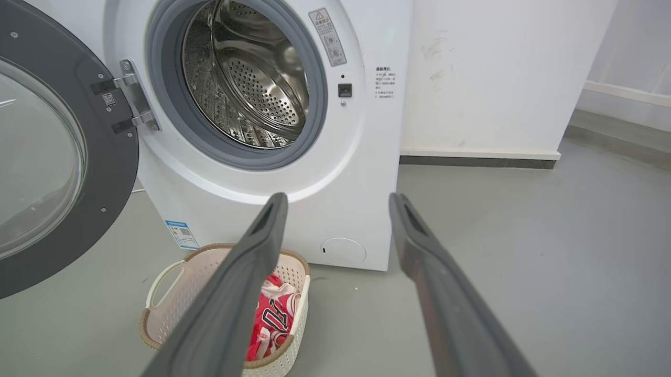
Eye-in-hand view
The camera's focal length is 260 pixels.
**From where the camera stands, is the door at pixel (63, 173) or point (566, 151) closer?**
the door at pixel (63, 173)

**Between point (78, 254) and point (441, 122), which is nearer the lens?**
point (78, 254)

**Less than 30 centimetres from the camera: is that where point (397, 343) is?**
nope

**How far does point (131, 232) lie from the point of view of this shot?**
about 89.6 centimetres

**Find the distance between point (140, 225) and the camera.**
about 92.0 centimetres

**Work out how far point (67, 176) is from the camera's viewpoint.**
about 42.1 centimetres

